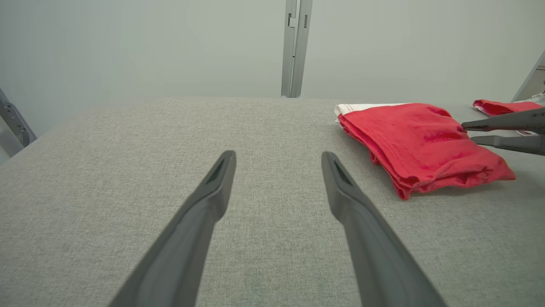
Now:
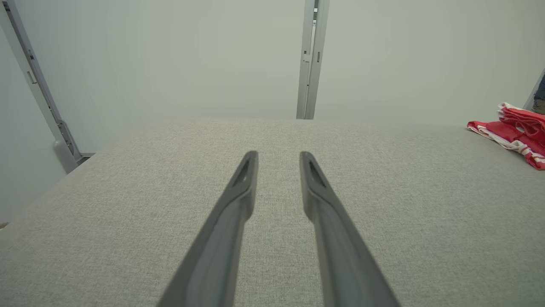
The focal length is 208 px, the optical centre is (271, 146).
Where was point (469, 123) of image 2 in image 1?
[475, 102]
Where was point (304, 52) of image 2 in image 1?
[288, 15]
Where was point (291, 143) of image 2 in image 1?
[268, 131]
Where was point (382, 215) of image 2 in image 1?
hidden
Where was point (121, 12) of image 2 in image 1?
out of view
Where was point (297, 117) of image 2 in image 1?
[281, 93]
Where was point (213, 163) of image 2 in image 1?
[162, 162]
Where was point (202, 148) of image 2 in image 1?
[152, 141]
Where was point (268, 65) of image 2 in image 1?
[245, 31]
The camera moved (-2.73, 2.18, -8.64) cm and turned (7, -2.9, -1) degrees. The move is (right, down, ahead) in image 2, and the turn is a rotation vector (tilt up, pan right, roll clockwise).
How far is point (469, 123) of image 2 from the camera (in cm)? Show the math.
In image 1: (475, 102)
Lens distortion: too large to triangulate
Depth by eye ≈ 52.3 cm
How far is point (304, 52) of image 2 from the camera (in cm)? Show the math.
In image 1: (288, 15)
Lens distortion: small
Corrected for the turn = (288, 15) rotated by (-7, 2.9, 1) degrees = (299, 48)
Shift in x = 299 - 304 = -5 px, too small to triangulate
Depth by eye ≈ 75.0 cm
